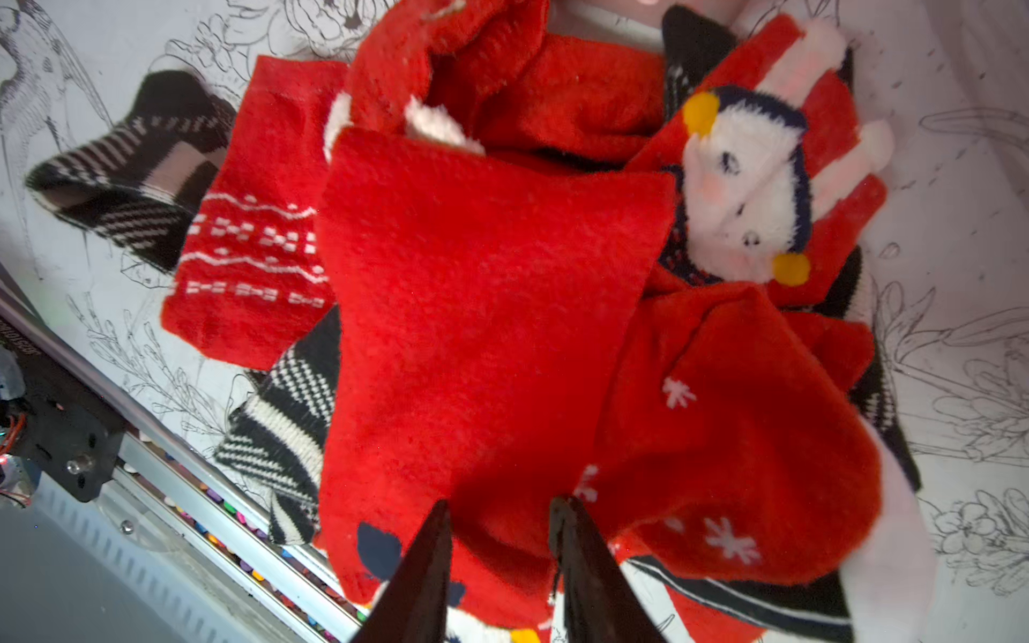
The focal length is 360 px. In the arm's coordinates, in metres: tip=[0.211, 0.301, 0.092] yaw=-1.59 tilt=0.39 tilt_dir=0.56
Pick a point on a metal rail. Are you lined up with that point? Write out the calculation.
Metal rail: pixel (200, 499)
Going straight down, the gripper lands at: (508, 517)
Gap right in the picture: about -0.226 m
Gap up in the picture: about -0.082 m (measured parallel to the ground, though from here the point appears above the landing spot)
Picture right, in the arm's axes = (cos(yaw), sin(yaw)) = (cos(-1.59), sin(-1.59)) = (-0.019, -1.000)
Picture up, in the arm's axes = (-sin(yaw), cos(yaw)) = (1.000, -0.019)
Move = gap right * picture right + gap up * picture up = -0.226 * (-0.019, -1.000) + (-0.082) * (1.000, -0.019) = (-0.078, 0.228) m
New position = tip + move = (0.211, 0.301) + (-0.078, 0.228) = (0.133, 0.529) m
Length of the move = sqrt((-0.078)^2 + 0.228^2) = 0.241 m
Lined up (within 0.02 m)? 0.241 >= 0.02, so no
